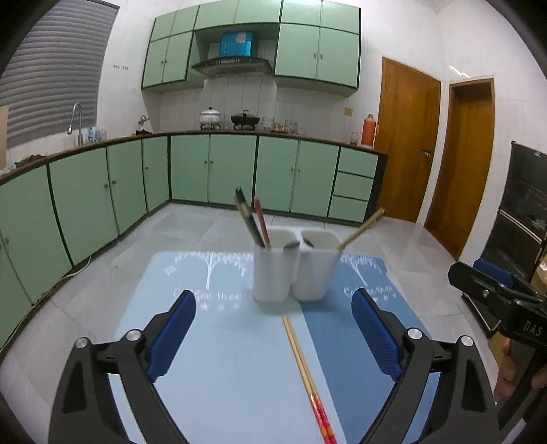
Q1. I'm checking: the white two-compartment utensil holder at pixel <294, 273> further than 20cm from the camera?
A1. Yes

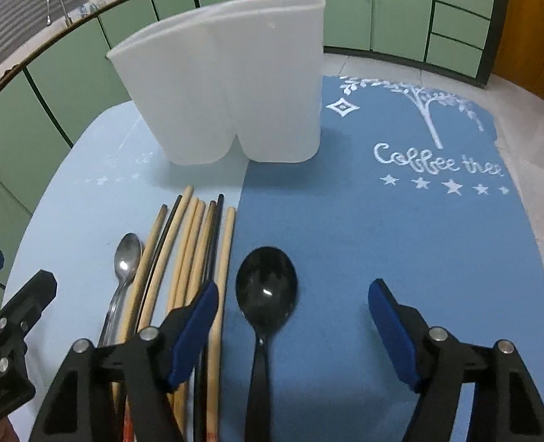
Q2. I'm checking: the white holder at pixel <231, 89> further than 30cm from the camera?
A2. No

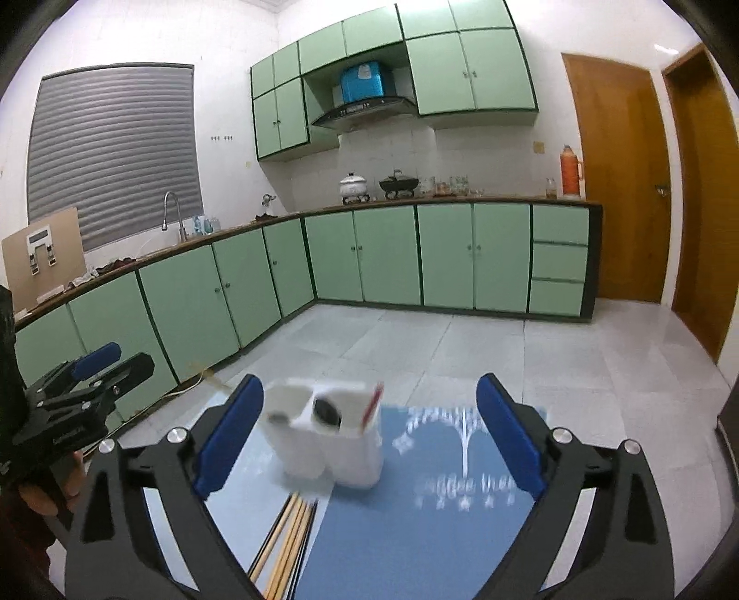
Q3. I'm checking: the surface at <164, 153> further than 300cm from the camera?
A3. No

